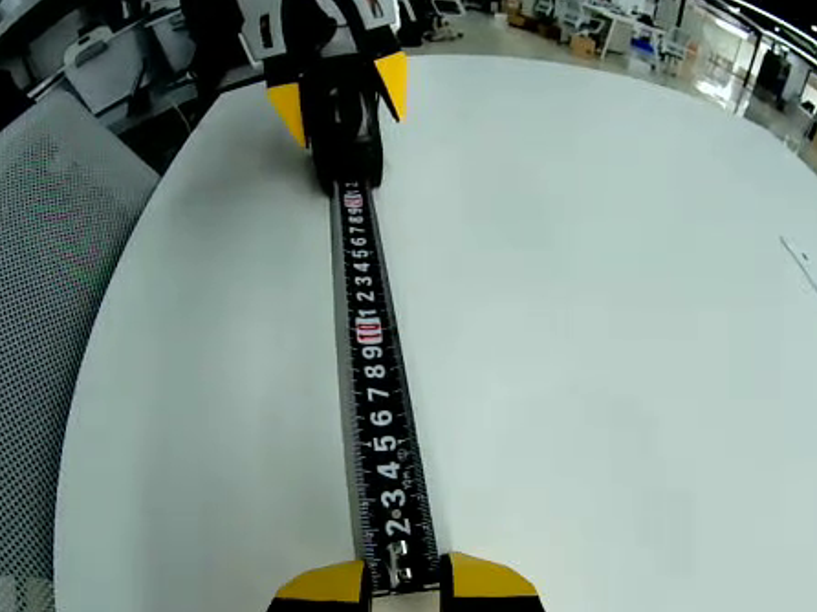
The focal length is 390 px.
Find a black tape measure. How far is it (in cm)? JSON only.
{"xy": [400, 552], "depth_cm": 11.5}
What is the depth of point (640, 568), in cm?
11.5
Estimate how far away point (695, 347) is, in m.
0.162
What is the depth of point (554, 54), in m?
2.483
